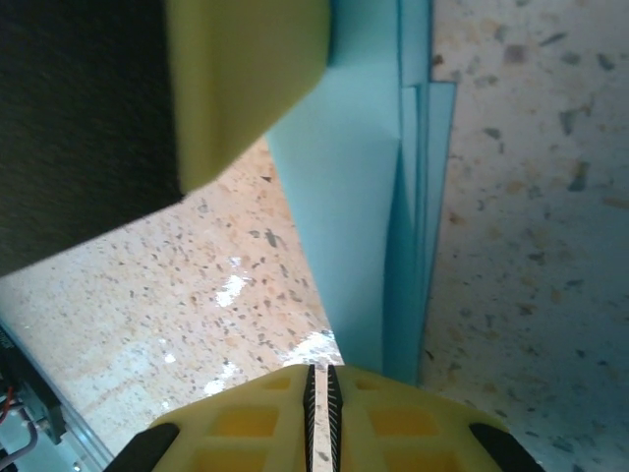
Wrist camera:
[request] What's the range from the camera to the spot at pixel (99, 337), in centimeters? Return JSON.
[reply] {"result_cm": 21.2}
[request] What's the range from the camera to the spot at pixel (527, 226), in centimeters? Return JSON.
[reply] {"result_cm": 6.5}
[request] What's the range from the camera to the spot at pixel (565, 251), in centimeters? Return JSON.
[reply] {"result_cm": 6.2}
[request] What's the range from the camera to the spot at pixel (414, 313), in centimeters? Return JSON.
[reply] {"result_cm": 8.2}
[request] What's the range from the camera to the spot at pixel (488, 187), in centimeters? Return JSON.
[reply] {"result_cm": 6.6}
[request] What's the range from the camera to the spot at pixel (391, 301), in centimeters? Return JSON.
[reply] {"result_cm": 8.5}
